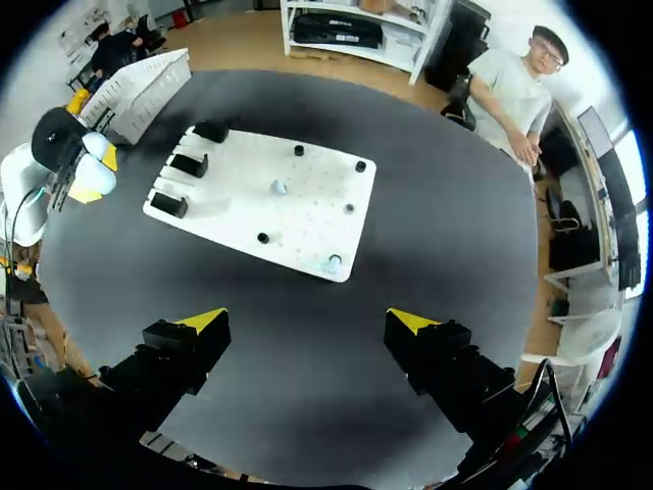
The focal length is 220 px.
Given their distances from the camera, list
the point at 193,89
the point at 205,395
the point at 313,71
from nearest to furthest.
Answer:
1. the point at 205,395
2. the point at 193,89
3. the point at 313,71

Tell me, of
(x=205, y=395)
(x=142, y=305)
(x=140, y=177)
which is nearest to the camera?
(x=205, y=395)

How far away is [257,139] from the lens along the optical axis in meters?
0.270

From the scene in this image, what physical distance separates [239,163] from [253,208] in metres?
0.070

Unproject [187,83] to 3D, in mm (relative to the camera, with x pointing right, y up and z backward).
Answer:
(-286, 348, -327)

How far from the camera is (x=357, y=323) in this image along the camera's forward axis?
0.220 meters

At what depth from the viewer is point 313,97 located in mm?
303

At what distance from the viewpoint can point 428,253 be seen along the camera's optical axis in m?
0.241

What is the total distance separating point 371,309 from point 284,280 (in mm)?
102

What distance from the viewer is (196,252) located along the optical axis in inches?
9.25

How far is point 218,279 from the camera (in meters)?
0.228

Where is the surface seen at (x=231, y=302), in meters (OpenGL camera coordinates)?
(-0.093, -0.072, -0.222)

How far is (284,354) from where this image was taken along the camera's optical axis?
0.210 m

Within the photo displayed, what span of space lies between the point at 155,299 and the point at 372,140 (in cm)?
37.0

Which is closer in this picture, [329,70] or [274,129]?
[274,129]

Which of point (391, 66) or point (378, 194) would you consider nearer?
point (378, 194)

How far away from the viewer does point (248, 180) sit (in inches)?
9.96

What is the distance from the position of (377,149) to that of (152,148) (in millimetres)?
376

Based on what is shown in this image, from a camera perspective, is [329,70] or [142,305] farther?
[329,70]

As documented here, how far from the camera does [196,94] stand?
31.3 cm

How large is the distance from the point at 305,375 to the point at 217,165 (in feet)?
0.923

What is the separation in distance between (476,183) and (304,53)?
1.931 metres

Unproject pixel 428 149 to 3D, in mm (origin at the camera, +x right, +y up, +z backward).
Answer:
(175, 137, -281)
